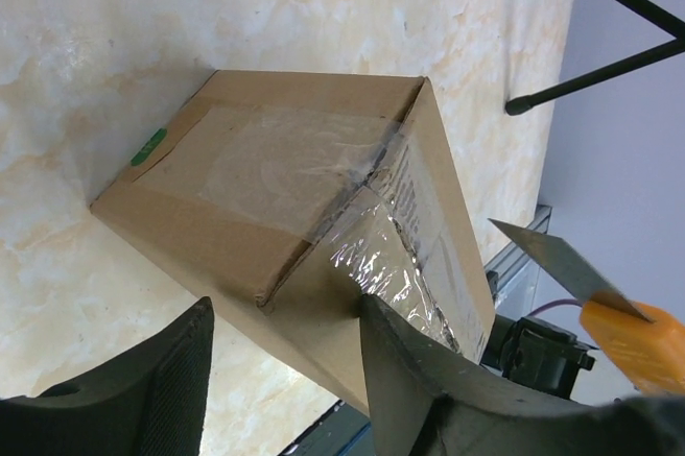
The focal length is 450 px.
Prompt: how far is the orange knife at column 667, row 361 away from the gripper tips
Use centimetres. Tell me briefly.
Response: Estimated at 10.0 cm.

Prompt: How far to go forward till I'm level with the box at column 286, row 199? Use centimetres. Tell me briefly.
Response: Approx. 2.1 cm.

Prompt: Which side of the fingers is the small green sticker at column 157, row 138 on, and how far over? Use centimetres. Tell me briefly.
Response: Best guess: 6.1 cm left.

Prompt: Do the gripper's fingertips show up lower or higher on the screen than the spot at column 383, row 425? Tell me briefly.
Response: In the picture, the gripper's fingertips appear higher than the spot at column 383, row 425.

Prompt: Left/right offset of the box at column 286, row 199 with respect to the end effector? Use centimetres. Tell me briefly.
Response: Close to 0.1 cm left.

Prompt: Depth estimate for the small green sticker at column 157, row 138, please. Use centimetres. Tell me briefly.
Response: It's about 20.8 cm away.

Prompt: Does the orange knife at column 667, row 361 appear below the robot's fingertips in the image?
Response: Yes.

